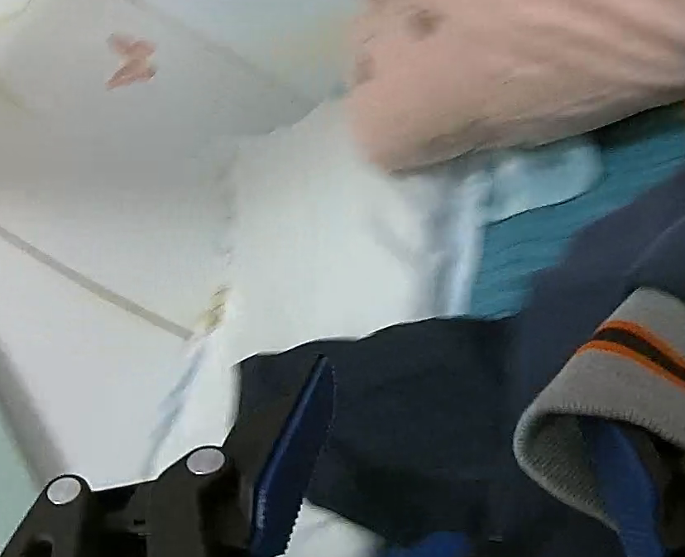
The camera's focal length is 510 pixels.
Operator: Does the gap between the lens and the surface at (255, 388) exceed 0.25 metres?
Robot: yes
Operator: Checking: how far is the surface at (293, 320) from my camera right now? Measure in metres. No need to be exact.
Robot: About 0.47 metres from the camera.
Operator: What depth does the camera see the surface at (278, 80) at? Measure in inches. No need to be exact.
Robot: It's roughly 29 inches from the lens.
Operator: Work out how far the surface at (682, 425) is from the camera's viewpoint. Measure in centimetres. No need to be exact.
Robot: I'd say 8 centimetres.
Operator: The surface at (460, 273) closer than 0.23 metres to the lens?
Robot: no
